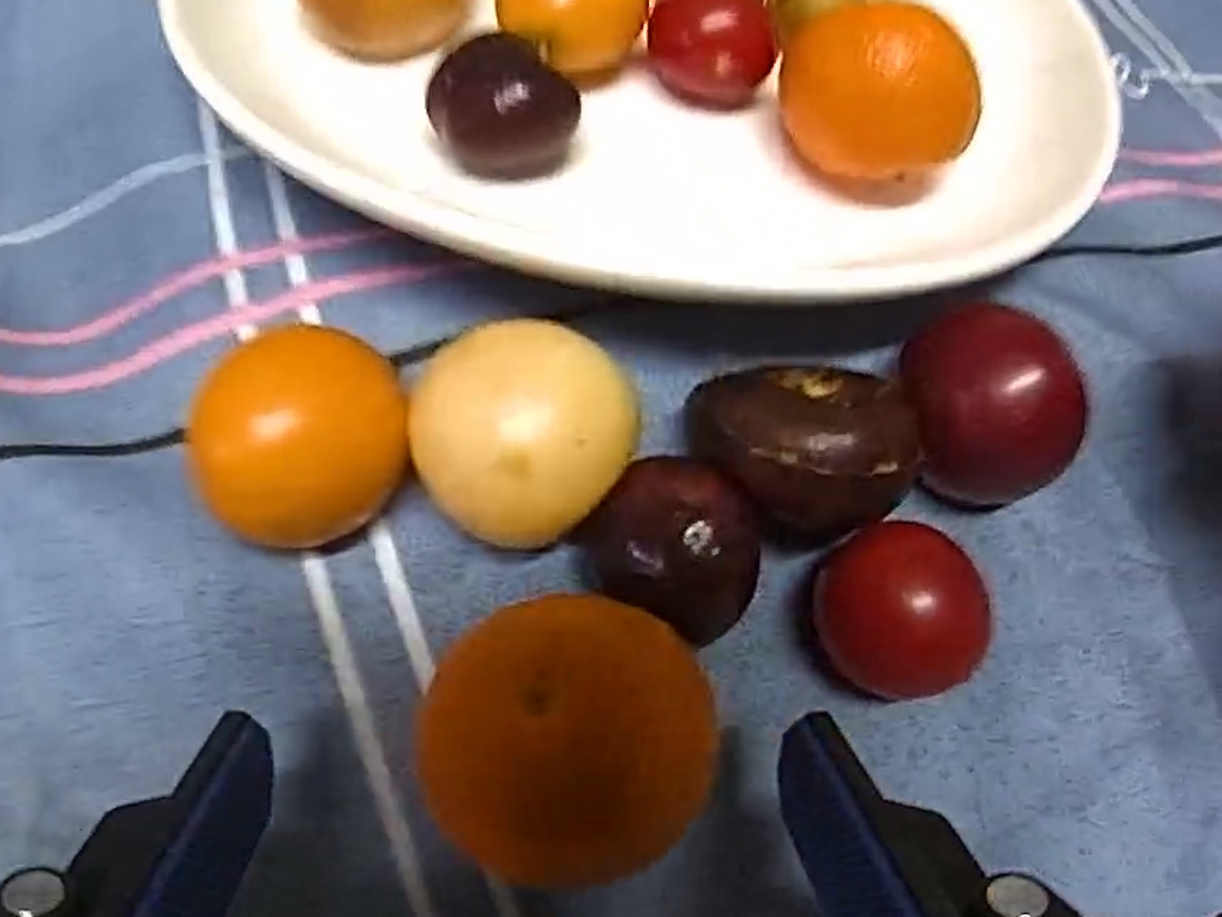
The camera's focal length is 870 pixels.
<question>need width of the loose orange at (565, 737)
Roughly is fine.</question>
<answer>4 centimeters</answer>
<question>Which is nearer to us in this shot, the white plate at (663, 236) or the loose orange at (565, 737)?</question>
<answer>The loose orange</answer>
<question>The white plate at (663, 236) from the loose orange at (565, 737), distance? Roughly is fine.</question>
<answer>11 centimeters</answer>
